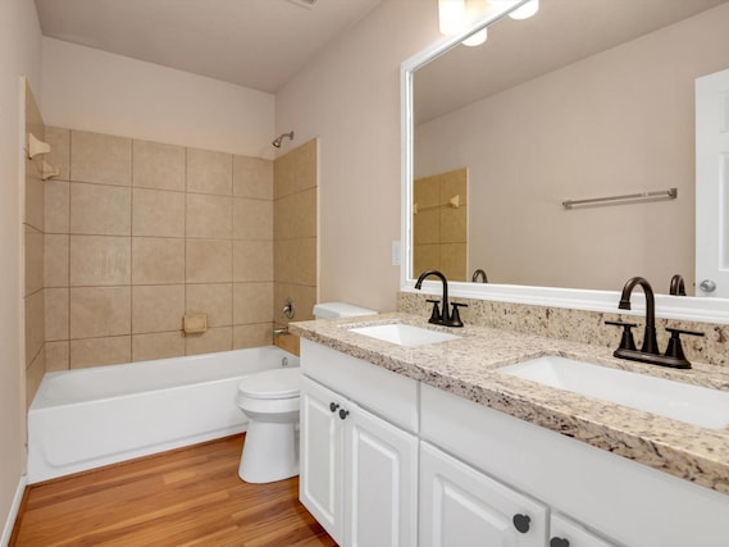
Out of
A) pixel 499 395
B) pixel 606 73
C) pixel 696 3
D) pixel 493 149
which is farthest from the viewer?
pixel 493 149

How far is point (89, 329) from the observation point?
8.63 feet

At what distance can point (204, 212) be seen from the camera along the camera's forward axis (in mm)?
3010

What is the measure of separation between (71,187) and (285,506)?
2.31m

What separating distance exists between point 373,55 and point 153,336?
7.60ft

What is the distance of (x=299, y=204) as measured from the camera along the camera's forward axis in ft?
9.46

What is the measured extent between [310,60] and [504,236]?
6.56 ft

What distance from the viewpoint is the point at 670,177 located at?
3.46ft

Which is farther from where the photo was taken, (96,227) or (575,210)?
(96,227)

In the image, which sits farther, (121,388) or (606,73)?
(121,388)

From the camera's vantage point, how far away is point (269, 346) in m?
3.22

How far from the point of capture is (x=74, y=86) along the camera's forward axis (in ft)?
8.45

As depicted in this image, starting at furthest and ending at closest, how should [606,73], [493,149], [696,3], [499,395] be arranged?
[493,149]
[606,73]
[696,3]
[499,395]

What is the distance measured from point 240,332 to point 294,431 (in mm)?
1302

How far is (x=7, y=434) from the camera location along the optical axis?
161 cm

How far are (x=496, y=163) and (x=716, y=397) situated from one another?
1.01 m

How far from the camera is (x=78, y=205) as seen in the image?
2586 millimetres

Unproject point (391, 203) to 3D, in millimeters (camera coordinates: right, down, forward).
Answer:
(136, -352, 2006)

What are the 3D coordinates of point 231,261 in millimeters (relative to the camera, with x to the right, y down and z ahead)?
(-1031, -90, 3129)

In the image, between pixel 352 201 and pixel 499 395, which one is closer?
pixel 499 395

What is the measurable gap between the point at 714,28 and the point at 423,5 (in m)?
1.17

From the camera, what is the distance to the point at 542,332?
4.32ft

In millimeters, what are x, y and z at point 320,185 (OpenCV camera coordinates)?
(-285, -581, 2643)
